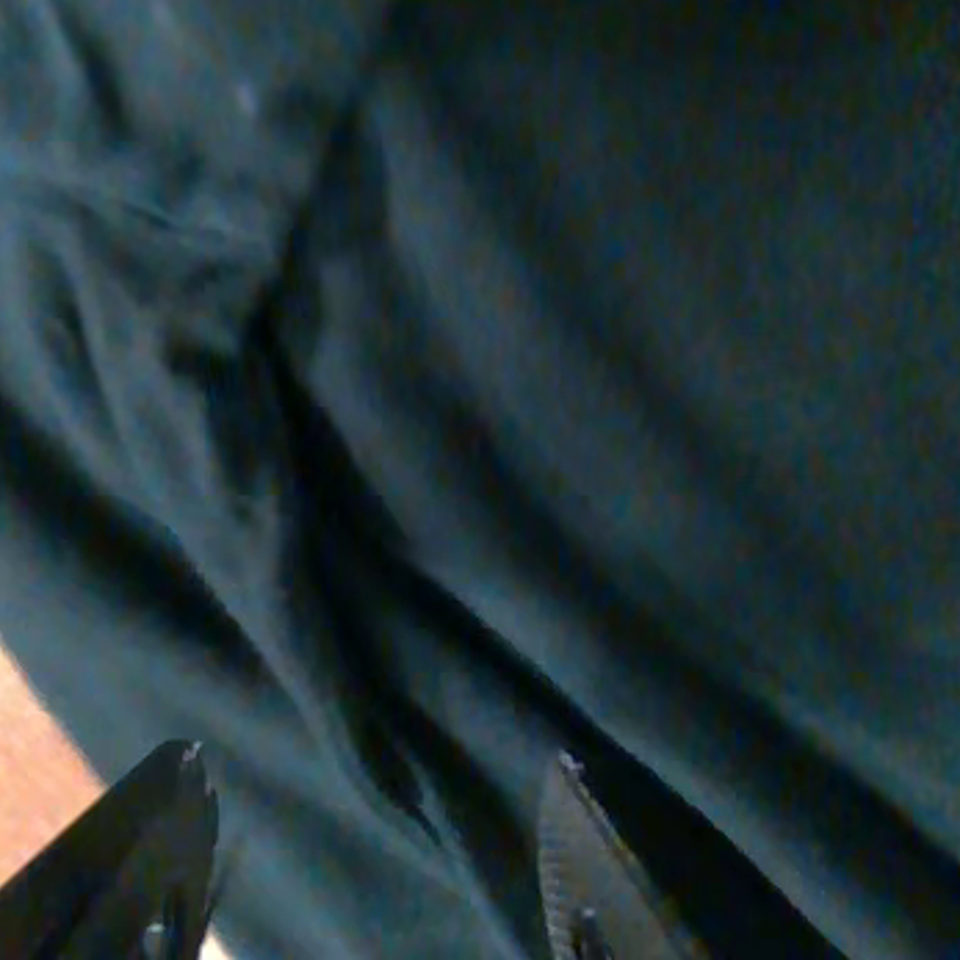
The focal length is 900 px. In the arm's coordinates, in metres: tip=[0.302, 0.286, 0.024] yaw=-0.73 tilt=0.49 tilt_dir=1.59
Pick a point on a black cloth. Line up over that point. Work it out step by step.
Black cloth: at (532, 361)
Where the gripper would land: (450, 697)
Offset right in the image ≈ 0.011 m
Offset up in the image ≈ 0.046 m
Image right, in the arm's axes = (cos(yaw), sin(yaw)) = (cos(-0.73), sin(-0.73)) = (0.745, -0.667)
Image up, in the arm's axes = (-sin(yaw), cos(yaw)) = (0.667, 0.745)
Move = offset right × image right + offset up × image up = 0.011 × (0.745, -0.667) + 0.046 × (0.667, 0.745) = (0.039, 0.027) m
Goal = tip + move = (0.302, 0.286) + (0.039, 0.027) = (0.341, 0.313) m
Length of the move = √(0.039² + 0.027²) = 0.047 m
Lined up to begin with (within 0.02 m)? 0.047 ≥ 0.02, so no
